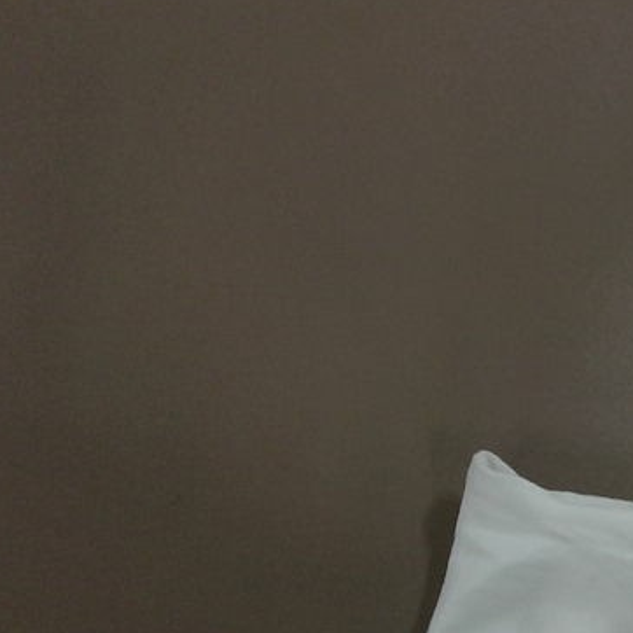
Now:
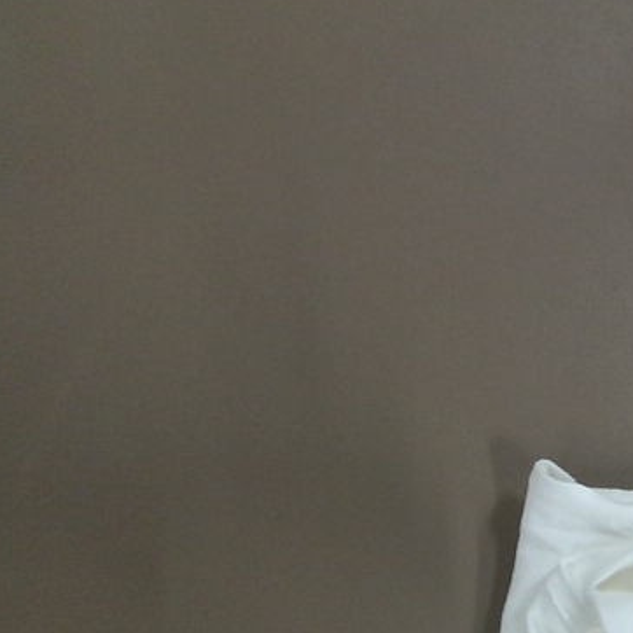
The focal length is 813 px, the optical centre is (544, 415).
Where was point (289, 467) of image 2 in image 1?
[199, 447]
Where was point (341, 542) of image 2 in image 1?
[250, 537]
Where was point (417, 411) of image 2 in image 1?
[354, 395]
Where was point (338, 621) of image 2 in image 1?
[236, 629]
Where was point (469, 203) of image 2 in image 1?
[436, 174]
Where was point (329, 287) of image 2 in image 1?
[268, 253]
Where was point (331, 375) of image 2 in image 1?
[259, 348]
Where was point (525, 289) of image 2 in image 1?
[491, 270]
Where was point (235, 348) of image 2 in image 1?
[153, 311]
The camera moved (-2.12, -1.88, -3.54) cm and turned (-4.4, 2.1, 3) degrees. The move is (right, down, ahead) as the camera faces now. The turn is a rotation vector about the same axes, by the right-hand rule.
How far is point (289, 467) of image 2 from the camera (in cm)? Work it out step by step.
Same point in image 1: (199, 447)
Lens distortion: small
With the camera's turn undone = (199, 447) rotated by (4.4, -2.1, -3) degrees = (164, 404)
Disparity in x = 164 - 289 = -125 px
Pixels from centre = 164 - 544 = -380 px
Depth = (focal length * move right - pixels from centre * move ahead) / disparity = (813 * (-2.12) - (-380) * (-3.54)) / (-125) = (-1723.56 - 1345.2) / (-125) = -3068.76 / (-125) = 24.6 cm
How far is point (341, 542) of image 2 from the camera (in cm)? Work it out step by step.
Same point in image 1: (250, 537)
Lens distortion: small
With the camera's turn undone = (250, 537) rotated by (4.4, -2.1, -3) degrees = (224, 491)
Disparity in x = 224 - 341 = -117 px
Pixels from centre = 224 - 544 = -320 px
Depth = (focal length * move right - pixels from centre * move ahead) / disparity = (813 * (-2.12) - (-320) * (-3.54)) / (-117) = (-1723.56 - 1132.8) / (-117) = -2856.36 / (-117) = 24.4 cm
